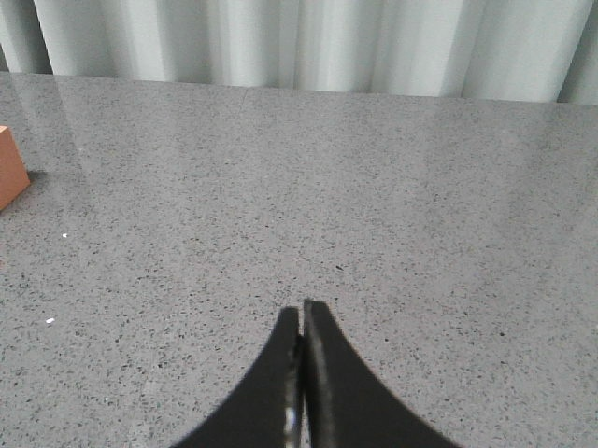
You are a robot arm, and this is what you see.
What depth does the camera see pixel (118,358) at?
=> 29.8 centimeters
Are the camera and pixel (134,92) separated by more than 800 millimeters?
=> no
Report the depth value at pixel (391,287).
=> 35.8 centimeters
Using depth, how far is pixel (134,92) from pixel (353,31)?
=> 30.6 centimeters
